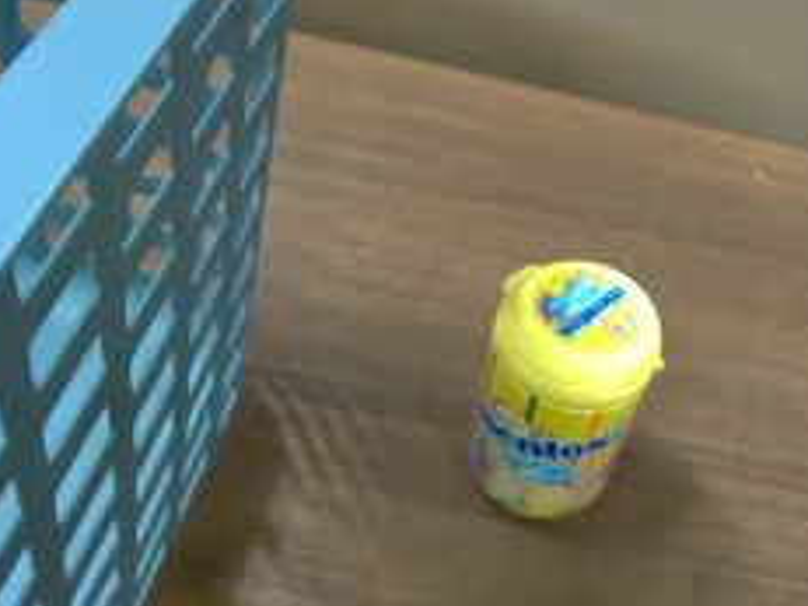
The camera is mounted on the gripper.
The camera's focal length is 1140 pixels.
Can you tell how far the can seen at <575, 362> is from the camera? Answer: 37.1 centimeters.
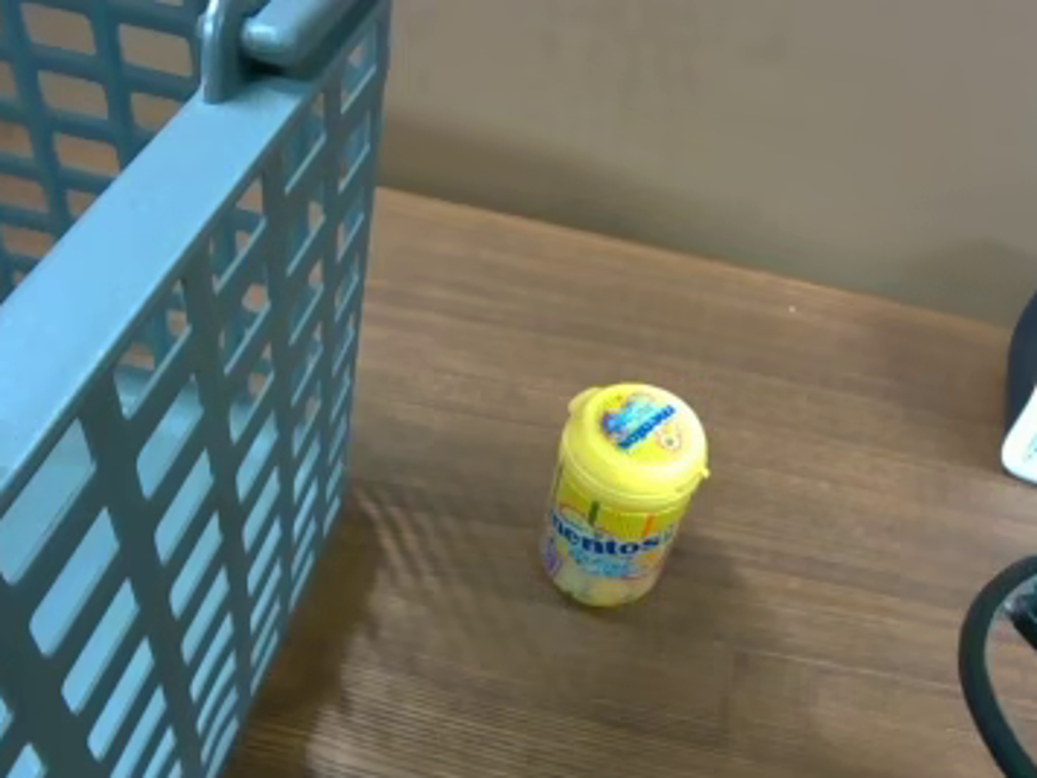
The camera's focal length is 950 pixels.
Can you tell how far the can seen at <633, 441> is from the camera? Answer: 36.0 centimeters.
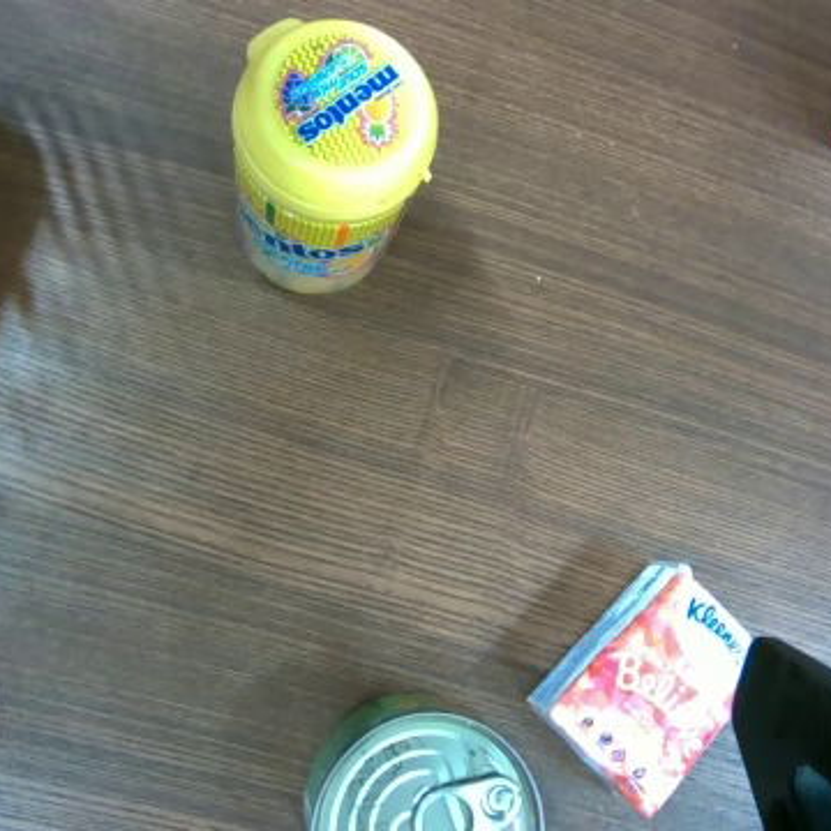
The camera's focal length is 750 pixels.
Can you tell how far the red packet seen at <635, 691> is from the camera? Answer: 25.2 centimeters.
